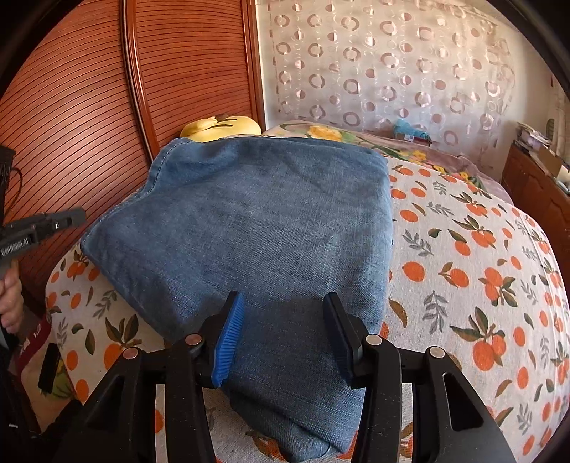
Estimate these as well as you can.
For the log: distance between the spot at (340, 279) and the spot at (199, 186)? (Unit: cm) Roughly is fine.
17
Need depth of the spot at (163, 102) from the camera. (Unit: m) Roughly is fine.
0.61
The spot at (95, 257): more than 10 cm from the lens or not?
yes
